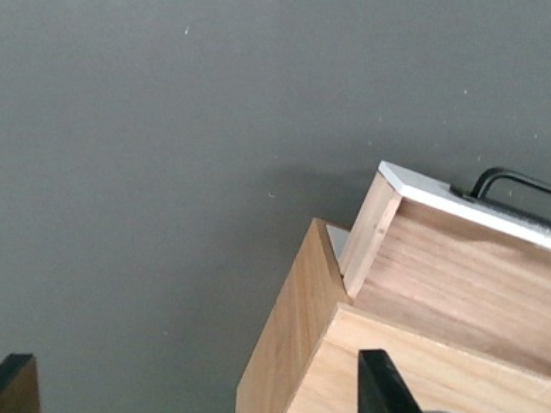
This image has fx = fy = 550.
Input: distance from camera to the box near [428, 393] in inches?
Output: Looks like 18.5 inches.
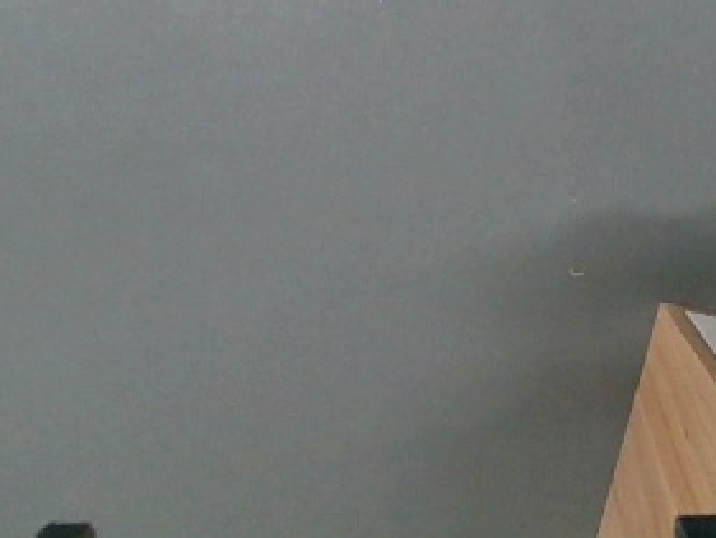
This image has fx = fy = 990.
Input: distance from camera to point [666, 105] in inches?
Output: Looks like 22.4 inches.
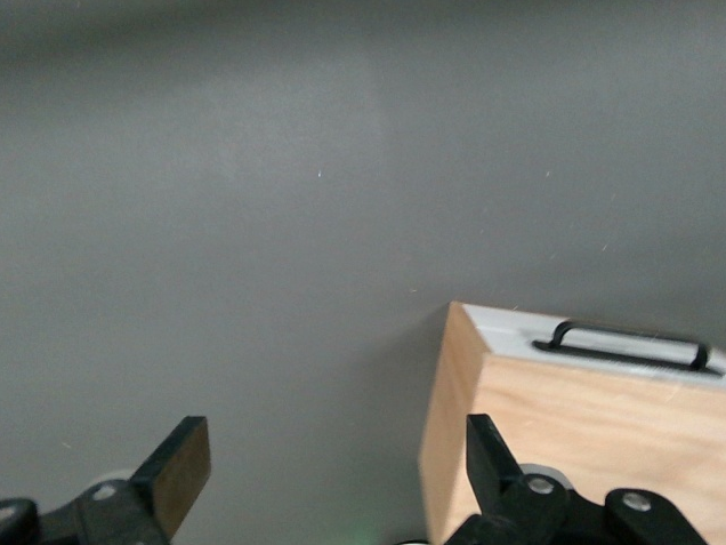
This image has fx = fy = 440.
Input: distance from camera to the handle near [629, 358] in inches?
Output: Looks like 18.5 inches.
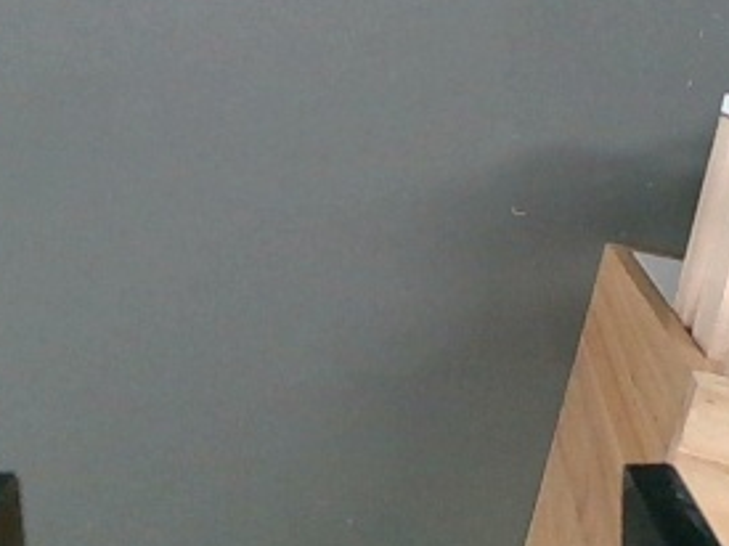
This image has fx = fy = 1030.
Input: distance from camera to point [141, 375] in inches?
Output: Looks like 25.6 inches.
